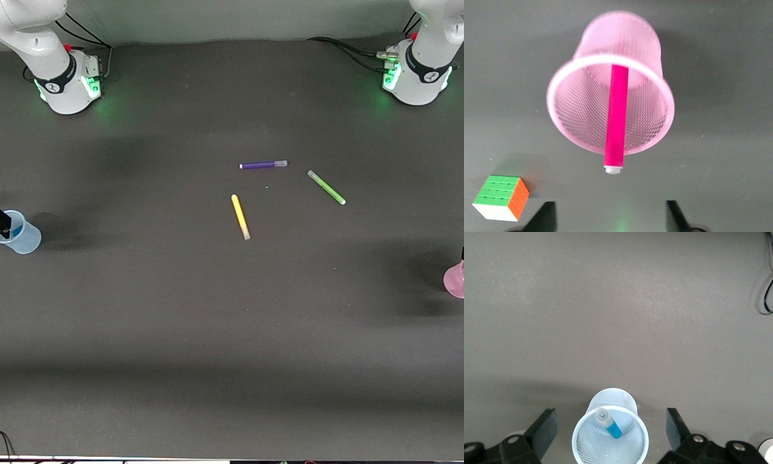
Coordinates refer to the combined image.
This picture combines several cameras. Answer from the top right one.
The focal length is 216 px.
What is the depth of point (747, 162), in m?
0.331
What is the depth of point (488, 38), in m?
0.218
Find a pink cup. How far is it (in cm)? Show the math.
Pixel: (571, 119)
Opposite edges: (572, 142), (659, 43)
Span in pixels = √((659 - 572)² + (142 - 43)²) = 132 px
Actual span ≈ 11.9 cm
Distance = focal length × actual span / span in pixels = 216 × 11.9 / 132 = 19.5 cm
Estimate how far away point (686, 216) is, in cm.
47.1
